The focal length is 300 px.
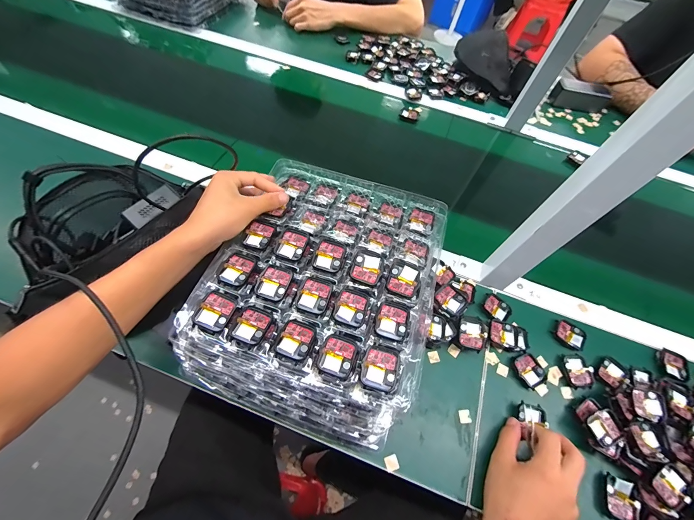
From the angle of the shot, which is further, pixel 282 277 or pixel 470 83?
pixel 470 83

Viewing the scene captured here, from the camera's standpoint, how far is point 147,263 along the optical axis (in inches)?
12.53

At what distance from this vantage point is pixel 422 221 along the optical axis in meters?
0.43

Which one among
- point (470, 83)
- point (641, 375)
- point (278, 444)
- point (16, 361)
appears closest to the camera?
point (16, 361)

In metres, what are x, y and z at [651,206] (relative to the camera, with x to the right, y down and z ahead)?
(1.282, -0.228, 1.246)

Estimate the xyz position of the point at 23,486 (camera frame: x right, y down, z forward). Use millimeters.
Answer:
(-904, 632, 825)

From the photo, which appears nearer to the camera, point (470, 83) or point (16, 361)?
point (16, 361)

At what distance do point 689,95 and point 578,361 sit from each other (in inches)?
14.29

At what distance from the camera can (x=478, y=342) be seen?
0.42 meters

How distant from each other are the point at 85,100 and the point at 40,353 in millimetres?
1471

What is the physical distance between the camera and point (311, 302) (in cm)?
34.7

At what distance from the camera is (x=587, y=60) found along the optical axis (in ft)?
2.71

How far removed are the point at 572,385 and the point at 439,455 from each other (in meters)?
0.22

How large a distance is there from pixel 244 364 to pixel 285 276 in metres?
0.11

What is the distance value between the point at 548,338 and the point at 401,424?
0.27 meters

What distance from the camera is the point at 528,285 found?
504mm

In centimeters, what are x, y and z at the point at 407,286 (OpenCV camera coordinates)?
(7.5, 3.2, 36.2)

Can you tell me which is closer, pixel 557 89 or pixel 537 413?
pixel 537 413

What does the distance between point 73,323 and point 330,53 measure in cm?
92.4

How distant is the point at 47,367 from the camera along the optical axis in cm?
26.8

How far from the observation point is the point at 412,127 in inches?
28.13

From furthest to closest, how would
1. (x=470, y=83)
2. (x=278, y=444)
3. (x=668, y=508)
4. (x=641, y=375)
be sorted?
1. (x=278, y=444)
2. (x=470, y=83)
3. (x=641, y=375)
4. (x=668, y=508)

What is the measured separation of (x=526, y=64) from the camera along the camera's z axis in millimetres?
729
